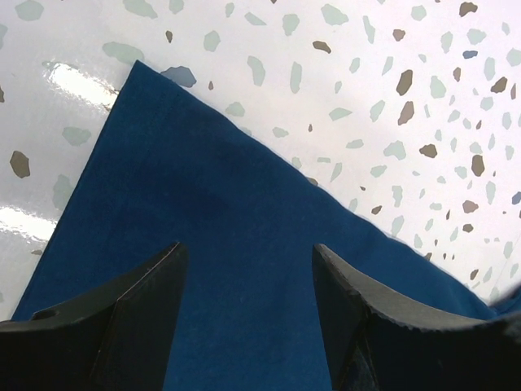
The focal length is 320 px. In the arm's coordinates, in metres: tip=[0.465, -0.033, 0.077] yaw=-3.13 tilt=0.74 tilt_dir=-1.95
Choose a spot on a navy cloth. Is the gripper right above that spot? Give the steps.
Navy cloth: at (172, 174)
Where the gripper would land: (219, 220)
Gap right in the picture ≈ -0.028 m
Gap up in the picture ≈ 0.030 m
Picture right, in the arm's axes = (cos(yaw), sin(yaw)) = (cos(-3.13), sin(-3.13)) = (-1.000, -0.012)
Picture up, in the arm's axes = (-sin(yaw), cos(yaw)) = (0.012, -1.000)
Move = gap right × picture right + gap up × picture up = -0.028 × (-1.000, -0.012) + 0.030 × (0.012, -1.000) = (0.028, -0.030) m
Goal = tip + move = (0.465, -0.033) + (0.028, -0.030) = (0.493, -0.063) m
Distance to move = √(0.028² + (-0.030)²) = 0.041 m
Lined up (within 0.02 m)? 0.041 ≥ 0.02, so no
